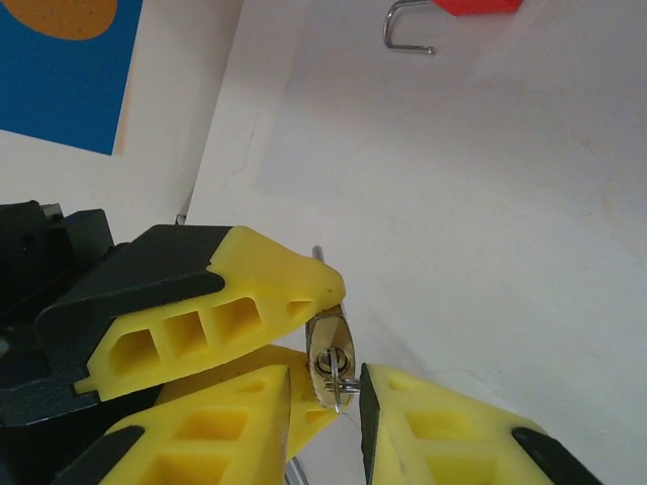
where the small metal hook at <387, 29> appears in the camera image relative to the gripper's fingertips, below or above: Above.
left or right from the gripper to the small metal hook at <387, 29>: Right.
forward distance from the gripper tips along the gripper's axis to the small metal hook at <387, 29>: 24.1 cm.
